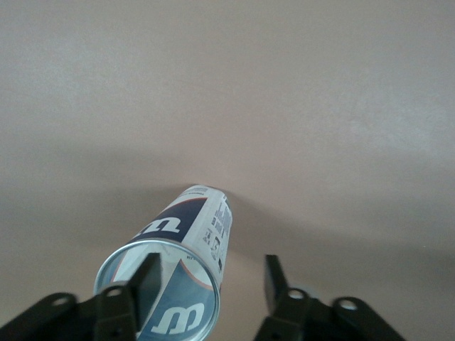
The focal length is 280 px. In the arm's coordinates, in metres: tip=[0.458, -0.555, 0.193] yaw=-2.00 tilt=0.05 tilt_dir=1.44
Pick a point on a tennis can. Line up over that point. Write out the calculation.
Tennis can: at (191, 227)
Spot straight below the gripper: (212, 277)
Error right in the image ≈ -0.016 m
Error up in the image ≈ 0.023 m
Image right, in the arm's axes = (cos(yaw), sin(yaw)) = (cos(-2.00), sin(-2.00)) = (-0.416, -0.909)
Image up, in the arm's axes = (-sin(yaw), cos(yaw)) = (0.909, -0.416)
Move = error right * image right + error up * image up = -0.016 * (-0.416, -0.909) + 0.023 * (0.909, -0.416) = (0.028, 0.005) m
Target = tip + move = (0.458, -0.555) + (0.028, 0.005) = (0.486, -0.550) m
Distance to move = sqrt(0.028^2 + 0.005^2) = 0.028 m
Already lined up (within 0.02 m)? 0.028 >= 0.02, so no
